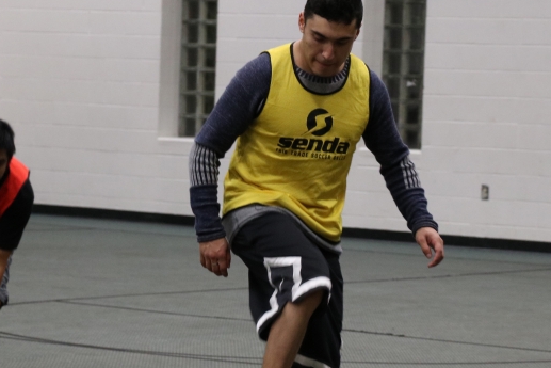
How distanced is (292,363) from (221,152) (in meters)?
0.67

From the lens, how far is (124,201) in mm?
15787

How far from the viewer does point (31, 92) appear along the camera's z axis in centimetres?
1624

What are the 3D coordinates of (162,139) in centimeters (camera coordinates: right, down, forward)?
(-120, -48, 1546)

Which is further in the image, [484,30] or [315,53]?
[484,30]

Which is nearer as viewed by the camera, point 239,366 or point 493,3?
point 239,366

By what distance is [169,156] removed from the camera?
15.4 m

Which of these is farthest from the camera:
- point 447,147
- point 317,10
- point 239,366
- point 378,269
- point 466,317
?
point 447,147

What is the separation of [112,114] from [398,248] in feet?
12.5

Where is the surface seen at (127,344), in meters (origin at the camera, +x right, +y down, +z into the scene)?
(-0.78, 0.84, 7.57)

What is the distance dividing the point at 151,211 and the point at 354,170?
97.5 inches

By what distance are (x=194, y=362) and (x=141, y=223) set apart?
28.1ft

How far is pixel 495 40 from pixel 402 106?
1301 millimetres

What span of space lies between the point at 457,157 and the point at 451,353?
6.51 metres

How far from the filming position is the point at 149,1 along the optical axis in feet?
50.7

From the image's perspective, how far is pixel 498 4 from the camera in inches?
538

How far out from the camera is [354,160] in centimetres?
1416

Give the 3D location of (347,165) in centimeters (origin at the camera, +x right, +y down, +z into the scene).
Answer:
(23, -6, 453)

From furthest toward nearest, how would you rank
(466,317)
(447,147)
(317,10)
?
(447,147) → (466,317) → (317,10)

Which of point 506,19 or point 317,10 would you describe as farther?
point 506,19

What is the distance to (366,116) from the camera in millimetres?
4446

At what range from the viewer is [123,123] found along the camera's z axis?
1570 centimetres

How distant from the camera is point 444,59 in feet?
45.8
